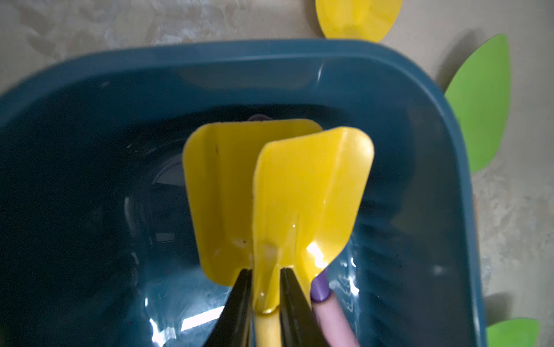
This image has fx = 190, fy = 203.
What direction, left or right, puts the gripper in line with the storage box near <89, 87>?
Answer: left
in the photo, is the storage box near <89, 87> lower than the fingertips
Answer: no
